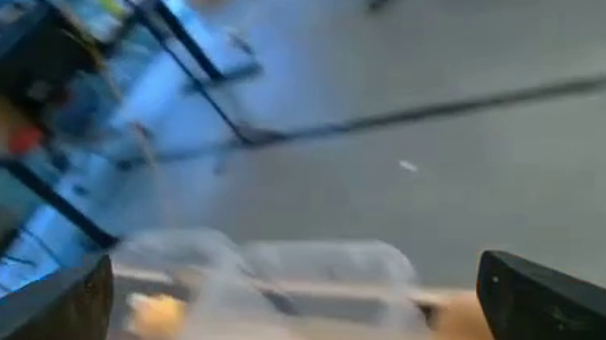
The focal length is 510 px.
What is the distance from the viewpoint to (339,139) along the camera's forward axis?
2.39 m

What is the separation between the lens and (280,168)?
2.49 meters

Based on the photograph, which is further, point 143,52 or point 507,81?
point 143,52

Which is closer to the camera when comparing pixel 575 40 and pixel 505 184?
pixel 505 184

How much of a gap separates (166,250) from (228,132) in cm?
252.0

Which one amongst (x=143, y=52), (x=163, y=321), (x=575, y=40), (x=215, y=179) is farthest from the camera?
(x=143, y=52)

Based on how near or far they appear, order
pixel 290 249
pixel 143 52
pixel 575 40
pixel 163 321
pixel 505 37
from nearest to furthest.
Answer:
1. pixel 290 249
2. pixel 163 321
3. pixel 575 40
4. pixel 505 37
5. pixel 143 52

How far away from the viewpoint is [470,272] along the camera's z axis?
1564 mm

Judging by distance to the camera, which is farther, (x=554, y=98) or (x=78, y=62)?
(x=78, y=62)

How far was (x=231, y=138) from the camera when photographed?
297.1 centimetres

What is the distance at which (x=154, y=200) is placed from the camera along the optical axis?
9.728 ft

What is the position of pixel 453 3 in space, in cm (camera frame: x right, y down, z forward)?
(75.2, -84.1, 270.0)

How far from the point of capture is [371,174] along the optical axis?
6.911ft

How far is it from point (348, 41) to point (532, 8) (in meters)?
1.01

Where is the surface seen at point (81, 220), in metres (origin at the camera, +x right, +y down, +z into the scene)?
(-1.264, 0.288, 2.813)

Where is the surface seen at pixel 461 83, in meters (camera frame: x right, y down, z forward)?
(0.651, -0.361, 2.214)

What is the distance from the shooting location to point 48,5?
7.446 ft

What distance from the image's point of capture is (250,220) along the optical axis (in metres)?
2.32

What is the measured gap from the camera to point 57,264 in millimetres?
2865

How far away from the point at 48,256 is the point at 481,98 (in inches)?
99.21

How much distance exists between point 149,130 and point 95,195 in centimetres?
63.0

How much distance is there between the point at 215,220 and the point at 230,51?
6.034 feet

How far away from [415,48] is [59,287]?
2660mm
